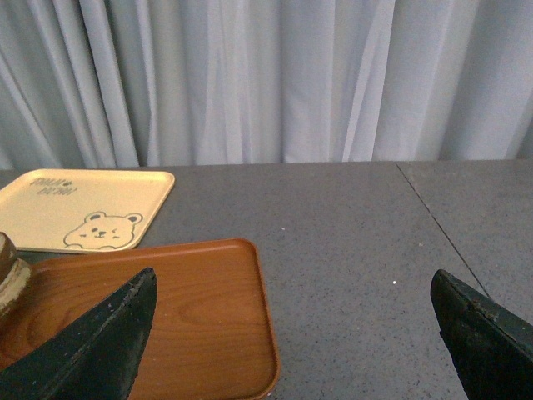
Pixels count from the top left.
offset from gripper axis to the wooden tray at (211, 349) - left by 65 millimeters, down by 229 millimeters
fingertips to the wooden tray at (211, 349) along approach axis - 142 millimeters
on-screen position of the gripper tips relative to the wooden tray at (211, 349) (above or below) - above
